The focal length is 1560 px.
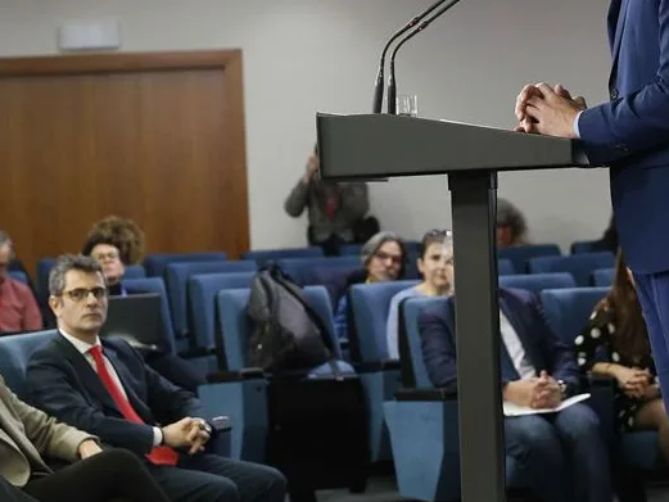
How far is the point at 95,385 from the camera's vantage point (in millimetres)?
4172

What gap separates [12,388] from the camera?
162 inches

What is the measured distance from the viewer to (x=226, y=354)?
5.70 meters

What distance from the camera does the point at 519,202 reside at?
10.2 m

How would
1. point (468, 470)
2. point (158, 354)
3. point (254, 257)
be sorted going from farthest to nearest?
point (254, 257) > point (158, 354) > point (468, 470)

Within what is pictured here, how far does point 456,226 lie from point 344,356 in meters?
4.34

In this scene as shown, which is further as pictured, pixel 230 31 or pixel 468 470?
pixel 230 31

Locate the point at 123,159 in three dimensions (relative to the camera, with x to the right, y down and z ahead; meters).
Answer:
(-1.36, -0.59, 10.00)

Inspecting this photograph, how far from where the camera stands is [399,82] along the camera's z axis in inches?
408

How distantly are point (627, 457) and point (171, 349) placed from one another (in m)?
2.14

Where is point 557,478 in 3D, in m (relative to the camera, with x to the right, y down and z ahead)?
(0.66, 0.67, 4.64)

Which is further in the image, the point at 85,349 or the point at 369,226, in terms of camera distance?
the point at 369,226

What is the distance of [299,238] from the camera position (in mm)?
10164

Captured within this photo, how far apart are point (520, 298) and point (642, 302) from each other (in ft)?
9.61

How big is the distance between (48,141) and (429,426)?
18.7 feet

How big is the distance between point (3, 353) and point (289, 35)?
6.19 meters

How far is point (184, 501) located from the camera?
4003mm

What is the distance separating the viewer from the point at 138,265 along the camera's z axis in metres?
7.61

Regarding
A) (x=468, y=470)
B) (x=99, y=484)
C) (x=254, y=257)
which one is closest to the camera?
(x=468, y=470)

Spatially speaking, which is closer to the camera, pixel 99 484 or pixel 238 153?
pixel 99 484

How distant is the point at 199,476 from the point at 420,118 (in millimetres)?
2361

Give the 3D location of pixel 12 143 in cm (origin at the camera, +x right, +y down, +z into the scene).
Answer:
(-205, -69, 986)

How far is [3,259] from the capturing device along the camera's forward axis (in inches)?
267
